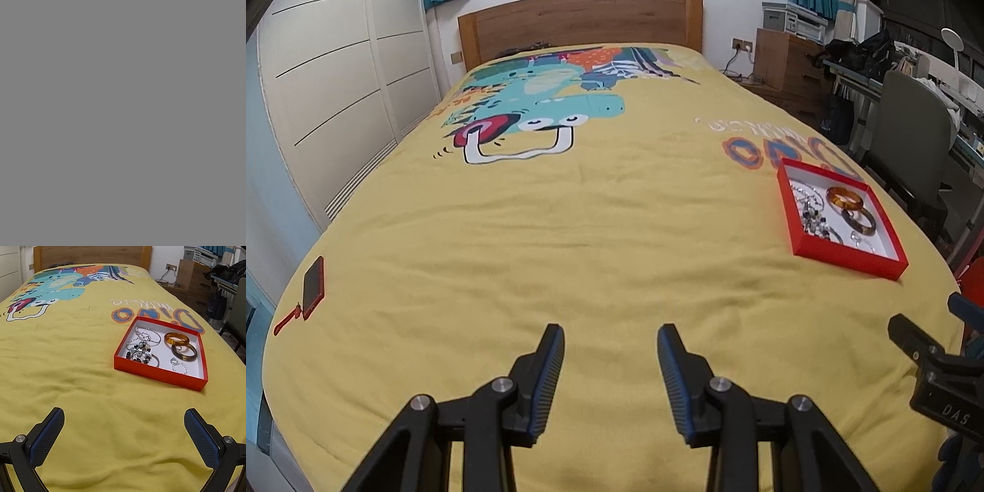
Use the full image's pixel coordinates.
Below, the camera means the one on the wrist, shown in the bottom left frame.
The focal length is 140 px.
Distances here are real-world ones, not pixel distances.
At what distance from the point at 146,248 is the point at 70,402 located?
196.0 centimetres

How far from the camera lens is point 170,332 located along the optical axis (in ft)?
1.357

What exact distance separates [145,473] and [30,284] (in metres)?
1.527

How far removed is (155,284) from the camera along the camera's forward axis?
109.1 centimetres

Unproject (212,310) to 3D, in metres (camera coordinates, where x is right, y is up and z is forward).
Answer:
(1.092, 0.717, 1.369)

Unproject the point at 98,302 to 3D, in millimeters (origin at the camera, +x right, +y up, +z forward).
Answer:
(-107, 291, 564)

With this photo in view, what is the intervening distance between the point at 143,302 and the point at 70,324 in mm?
361

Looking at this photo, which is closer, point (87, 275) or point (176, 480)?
point (176, 480)

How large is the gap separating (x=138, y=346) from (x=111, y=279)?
955 mm

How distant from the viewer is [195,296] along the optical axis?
148.3 centimetres

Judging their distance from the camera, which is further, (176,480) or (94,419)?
(94,419)

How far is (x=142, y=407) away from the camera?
0.775 ft

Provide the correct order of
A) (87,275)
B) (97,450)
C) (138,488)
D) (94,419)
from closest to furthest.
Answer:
(138,488) < (97,450) < (94,419) < (87,275)

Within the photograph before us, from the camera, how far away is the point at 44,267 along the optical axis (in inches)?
50.92

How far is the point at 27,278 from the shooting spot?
1.390m

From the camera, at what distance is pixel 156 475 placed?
0.145 metres

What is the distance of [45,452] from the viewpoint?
69mm
